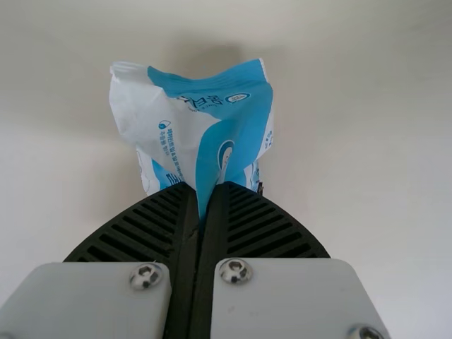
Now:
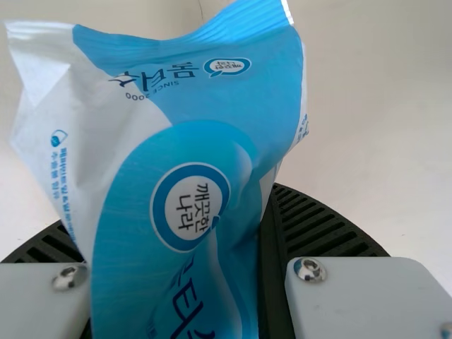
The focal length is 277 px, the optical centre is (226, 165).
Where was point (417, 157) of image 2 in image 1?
[369, 130]
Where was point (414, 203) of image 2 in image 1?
[364, 171]
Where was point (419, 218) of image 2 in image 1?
[368, 184]
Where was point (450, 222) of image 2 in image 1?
[392, 190]
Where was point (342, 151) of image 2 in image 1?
[308, 116]
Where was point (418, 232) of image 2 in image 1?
[366, 197]
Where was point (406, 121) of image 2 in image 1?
[362, 97]
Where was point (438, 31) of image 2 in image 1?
[391, 26]
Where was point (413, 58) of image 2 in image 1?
[370, 45]
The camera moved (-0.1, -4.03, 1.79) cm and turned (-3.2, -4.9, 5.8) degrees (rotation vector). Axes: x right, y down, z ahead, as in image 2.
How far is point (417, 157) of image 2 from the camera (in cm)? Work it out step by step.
Same point in image 1: (369, 130)
Lens distortion: small
With the camera's turn undone = (369, 130) rotated by (3.2, 4.9, -5.8) degrees = (397, 96)
Parallax in y = 96 - 157 = -61 px
Pixels from centre = 96 - 165 = -69 px
Depth = (focal length * move down - pixels from centre * move ahead) / parallax = (277 * (-4.03) - (-69) * 1.79) / (-61) = (-1116.31 - (-123.51)) / (-61) = -992.8 / (-61) = 16.3 cm
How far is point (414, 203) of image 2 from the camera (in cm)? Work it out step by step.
Same point in image 1: (364, 171)
Lens distortion: small
With the camera's turn undone = (364, 171) rotated by (3.2, 4.9, -5.8) degrees = (394, 140)
Parallax in y = 140 - 203 = -63 px
Pixels from centre = 140 - 165 = -25 px
Depth = (focal length * move down - pixels from centre * move ahead) / parallax = (277 * (-4.03) - (-25) * 1.79) / (-63) = (-1116.31 - (-44.75)) / (-63) = -1071.56 / (-63) = 17.0 cm
